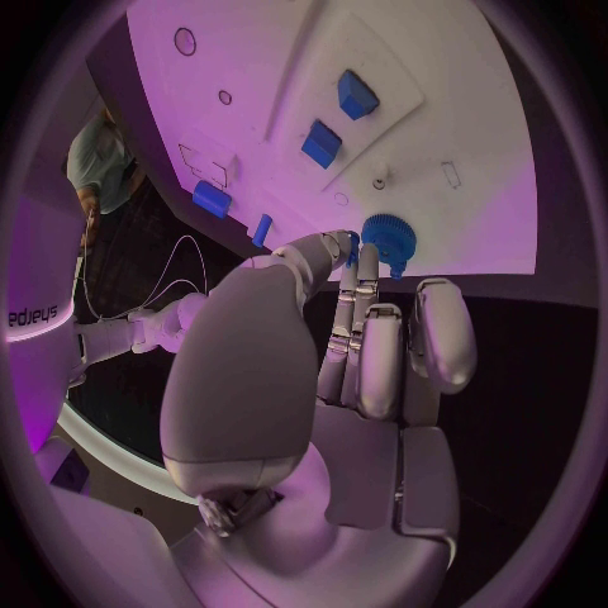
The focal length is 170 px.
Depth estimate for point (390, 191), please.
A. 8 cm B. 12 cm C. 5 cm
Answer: B
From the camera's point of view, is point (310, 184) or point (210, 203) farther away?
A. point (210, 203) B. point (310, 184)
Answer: A
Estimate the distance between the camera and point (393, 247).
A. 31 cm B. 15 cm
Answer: B
